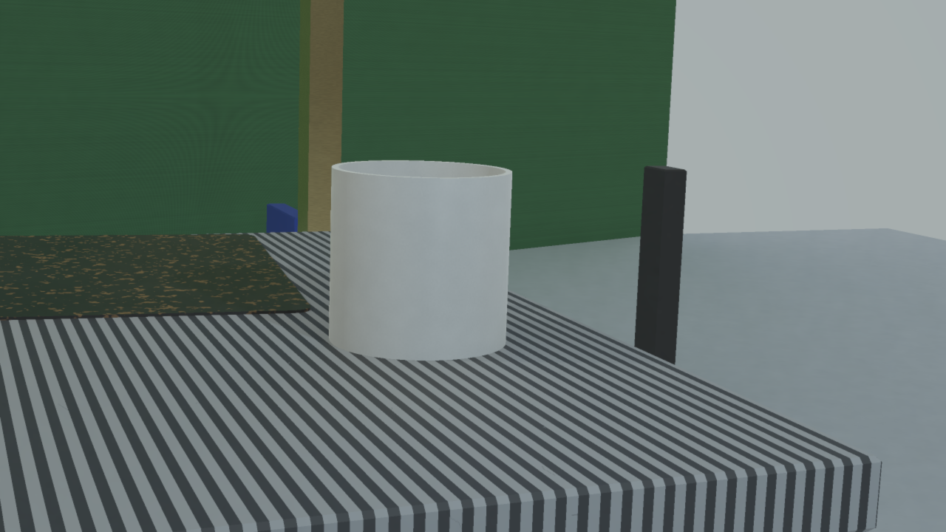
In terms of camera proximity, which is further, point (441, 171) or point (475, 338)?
point (441, 171)

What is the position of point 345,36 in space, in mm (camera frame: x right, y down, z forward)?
(-464, -836, 4753)

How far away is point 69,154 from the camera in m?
4.120

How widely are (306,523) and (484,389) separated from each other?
162 mm

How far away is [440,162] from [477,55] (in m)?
4.606

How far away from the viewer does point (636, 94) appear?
584.5 cm

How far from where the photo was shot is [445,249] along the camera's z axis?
0.575 meters

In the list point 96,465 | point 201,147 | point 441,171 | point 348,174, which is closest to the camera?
point 96,465

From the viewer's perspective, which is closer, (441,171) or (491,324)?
(491,324)

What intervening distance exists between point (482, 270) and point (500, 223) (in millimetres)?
24

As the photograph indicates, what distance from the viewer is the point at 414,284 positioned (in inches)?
22.65

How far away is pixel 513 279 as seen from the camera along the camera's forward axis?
477.8 cm

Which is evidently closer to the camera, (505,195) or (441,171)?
(505,195)

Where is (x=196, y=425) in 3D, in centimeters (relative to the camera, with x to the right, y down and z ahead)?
(-10.0, 5.8, 47.2)

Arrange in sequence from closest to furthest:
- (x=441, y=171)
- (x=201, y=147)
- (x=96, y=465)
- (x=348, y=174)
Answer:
(x=96, y=465), (x=348, y=174), (x=441, y=171), (x=201, y=147)

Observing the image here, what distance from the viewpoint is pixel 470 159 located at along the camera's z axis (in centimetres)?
524.3

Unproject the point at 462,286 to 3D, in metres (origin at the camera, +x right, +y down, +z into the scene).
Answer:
(-0.005, 0.009, 0.581)

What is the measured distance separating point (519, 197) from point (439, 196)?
4899 mm

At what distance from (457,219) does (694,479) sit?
185 mm

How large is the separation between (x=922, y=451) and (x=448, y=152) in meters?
2.694

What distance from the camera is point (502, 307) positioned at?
60.5 centimetres

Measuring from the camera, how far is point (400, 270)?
0.575 m

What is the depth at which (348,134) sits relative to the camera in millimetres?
4826
